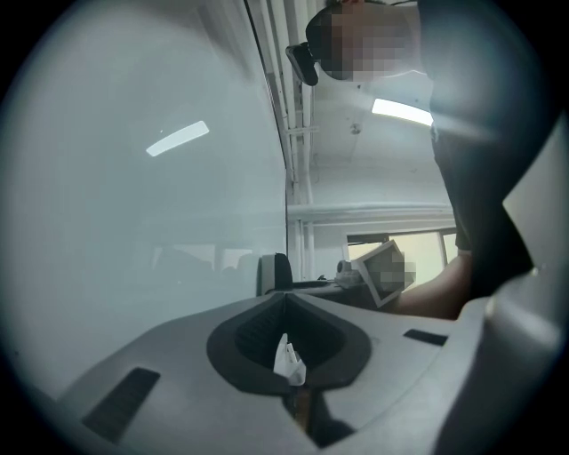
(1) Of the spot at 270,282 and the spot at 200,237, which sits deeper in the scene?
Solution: the spot at 270,282
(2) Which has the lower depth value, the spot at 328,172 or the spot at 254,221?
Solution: the spot at 254,221
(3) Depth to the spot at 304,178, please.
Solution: 222.0cm
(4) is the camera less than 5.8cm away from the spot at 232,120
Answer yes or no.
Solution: no
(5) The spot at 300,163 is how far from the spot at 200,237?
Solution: 249.6cm
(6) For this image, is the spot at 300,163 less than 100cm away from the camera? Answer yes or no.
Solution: no
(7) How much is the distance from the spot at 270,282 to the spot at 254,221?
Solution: 9.5cm
